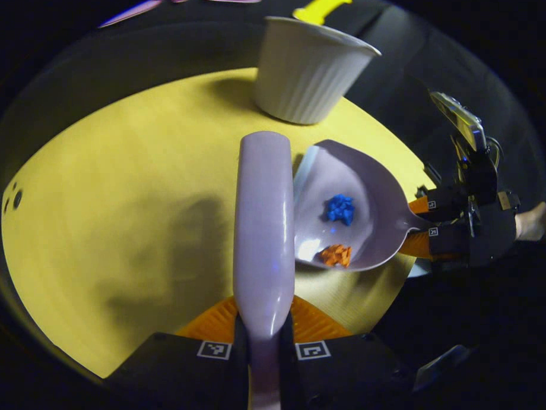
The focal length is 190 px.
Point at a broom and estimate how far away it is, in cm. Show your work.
Location: (263, 230)
Edge pixels: (233, 275), (294, 275)
Apparent size = 294 - 233 = 61 px
True size ≈ 3.7 cm
Depth = focal length * true size / apparent size = 190 * 3.7 / 61 = 11.5 cm
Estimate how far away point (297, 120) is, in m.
0.320
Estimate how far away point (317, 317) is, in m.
0.099
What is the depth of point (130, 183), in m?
0.218
